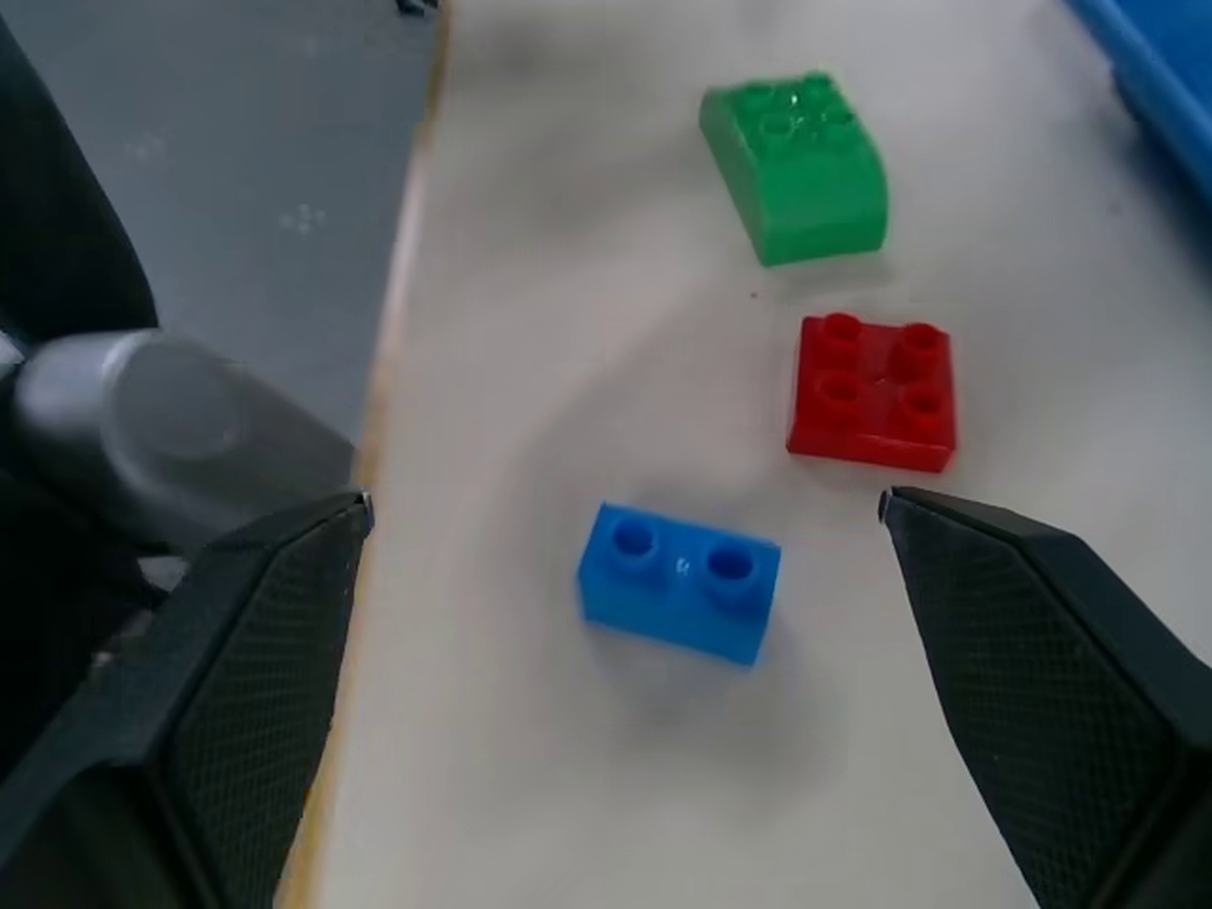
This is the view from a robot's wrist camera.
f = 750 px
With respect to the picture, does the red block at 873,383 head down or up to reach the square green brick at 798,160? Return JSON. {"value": "up"}
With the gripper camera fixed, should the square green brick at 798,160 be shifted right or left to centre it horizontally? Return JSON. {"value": "left"}
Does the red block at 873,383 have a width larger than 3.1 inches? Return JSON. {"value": false}
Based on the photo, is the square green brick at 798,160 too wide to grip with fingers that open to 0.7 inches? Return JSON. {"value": true}
